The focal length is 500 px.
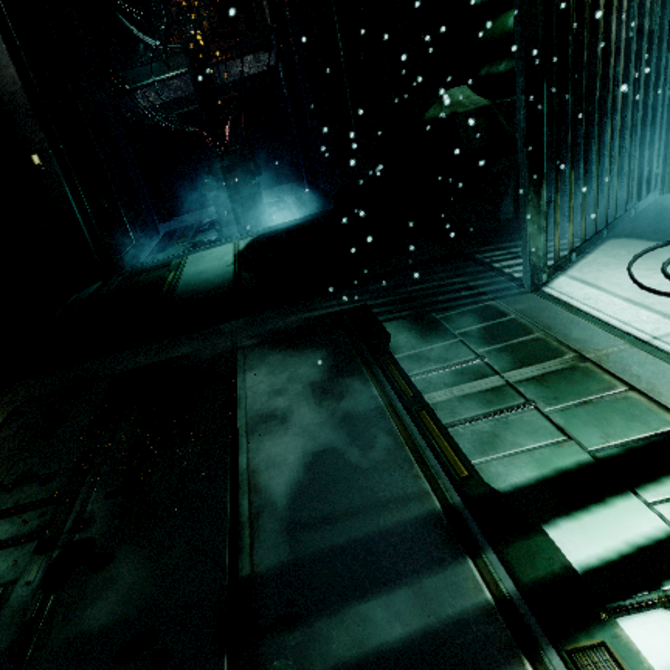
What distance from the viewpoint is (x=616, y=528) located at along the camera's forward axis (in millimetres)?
1381

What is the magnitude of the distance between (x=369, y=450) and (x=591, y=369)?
961mm

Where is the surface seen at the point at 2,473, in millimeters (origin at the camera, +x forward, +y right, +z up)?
(2306, -1711, -713)

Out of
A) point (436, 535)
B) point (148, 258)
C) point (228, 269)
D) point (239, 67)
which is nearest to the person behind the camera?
point (436, 535)

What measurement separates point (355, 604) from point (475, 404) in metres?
1.03

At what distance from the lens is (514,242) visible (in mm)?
3860

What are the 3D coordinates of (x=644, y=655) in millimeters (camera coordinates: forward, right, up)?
(1062, 653, -685)

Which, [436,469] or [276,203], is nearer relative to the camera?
[436,469]

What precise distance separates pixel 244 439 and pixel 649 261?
2422 millimetres

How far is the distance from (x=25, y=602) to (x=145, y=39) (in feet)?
31.9

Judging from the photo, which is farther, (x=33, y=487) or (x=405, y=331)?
(x=405, y=331)

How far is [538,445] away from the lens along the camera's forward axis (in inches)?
68.9

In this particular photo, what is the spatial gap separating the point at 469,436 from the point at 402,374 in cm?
58

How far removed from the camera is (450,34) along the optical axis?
6.58m

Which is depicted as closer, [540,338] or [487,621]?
[487,621]

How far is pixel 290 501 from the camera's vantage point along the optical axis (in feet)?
5.56

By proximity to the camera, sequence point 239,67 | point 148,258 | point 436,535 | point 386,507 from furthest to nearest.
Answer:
point 239,67
point 148,258
point 386,507
point 436,535

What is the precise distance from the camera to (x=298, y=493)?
173cm

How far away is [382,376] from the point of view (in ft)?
7.91

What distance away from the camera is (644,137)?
12.8ft

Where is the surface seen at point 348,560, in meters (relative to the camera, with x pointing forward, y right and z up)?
(1.41, 0.04, -0.67)

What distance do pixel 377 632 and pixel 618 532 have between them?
27.5 inches

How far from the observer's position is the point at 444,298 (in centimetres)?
317
